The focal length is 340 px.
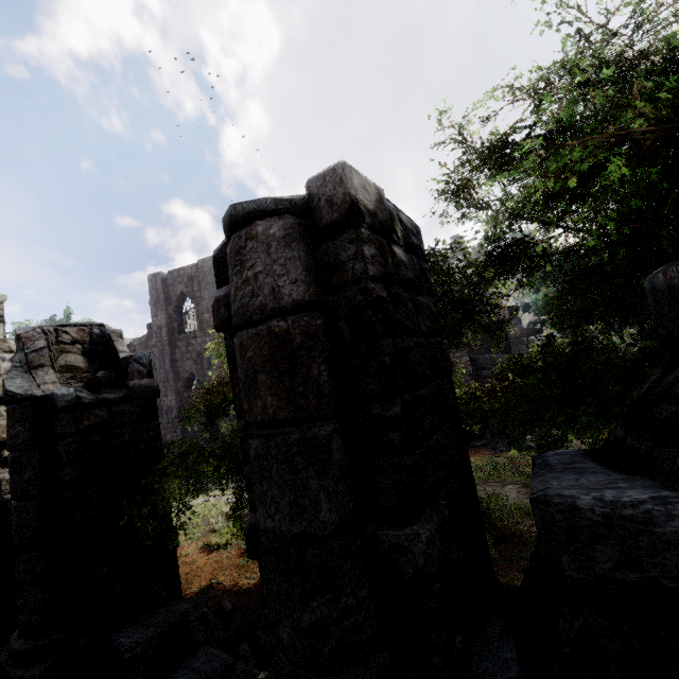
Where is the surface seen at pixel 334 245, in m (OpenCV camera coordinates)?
(-0.03, -0.56, 2.03)

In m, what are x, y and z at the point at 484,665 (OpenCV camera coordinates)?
(0.80, 1.80, 1.87)

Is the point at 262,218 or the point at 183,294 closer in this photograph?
the point at 262,218

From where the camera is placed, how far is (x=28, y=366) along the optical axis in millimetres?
4836

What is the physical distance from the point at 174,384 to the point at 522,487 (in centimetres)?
2258

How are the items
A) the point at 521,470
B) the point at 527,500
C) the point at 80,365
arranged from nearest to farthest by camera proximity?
the point at 80,365 < the point at 527,500 < the point at 521,470

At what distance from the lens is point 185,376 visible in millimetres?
24594

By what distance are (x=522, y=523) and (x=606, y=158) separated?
9.00 m

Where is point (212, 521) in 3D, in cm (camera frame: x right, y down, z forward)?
(-462, 663, 1237)

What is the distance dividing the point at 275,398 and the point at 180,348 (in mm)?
25575

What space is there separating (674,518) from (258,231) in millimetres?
2370

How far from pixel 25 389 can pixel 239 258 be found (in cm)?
446

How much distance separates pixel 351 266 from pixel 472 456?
50.0ft

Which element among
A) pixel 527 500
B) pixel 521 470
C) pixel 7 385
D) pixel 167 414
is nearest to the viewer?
pixel 7 385

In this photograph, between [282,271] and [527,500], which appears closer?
[282,271]

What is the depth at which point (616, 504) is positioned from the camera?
1.48 m

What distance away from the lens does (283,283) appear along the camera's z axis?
1.97 meters

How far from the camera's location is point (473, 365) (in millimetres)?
24844

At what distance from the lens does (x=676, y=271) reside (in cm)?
151

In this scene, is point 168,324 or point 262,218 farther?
point 168,324

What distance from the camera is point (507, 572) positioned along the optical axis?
7.11m

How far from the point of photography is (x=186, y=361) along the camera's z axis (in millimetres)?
24641

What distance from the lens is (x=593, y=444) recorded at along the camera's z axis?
3.14 m
